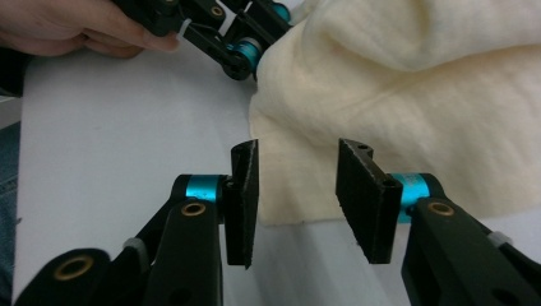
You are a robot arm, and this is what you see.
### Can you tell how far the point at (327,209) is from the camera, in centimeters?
The depth is 12.8 cm.

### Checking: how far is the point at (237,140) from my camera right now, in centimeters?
That's 15.4 cm.

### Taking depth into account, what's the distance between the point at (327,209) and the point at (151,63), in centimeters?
Just about 16.0 cm.

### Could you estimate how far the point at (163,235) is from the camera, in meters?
I'd estimate 0.060 m.

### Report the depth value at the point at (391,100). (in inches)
About 4.9 in.

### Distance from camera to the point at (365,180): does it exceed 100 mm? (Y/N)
N

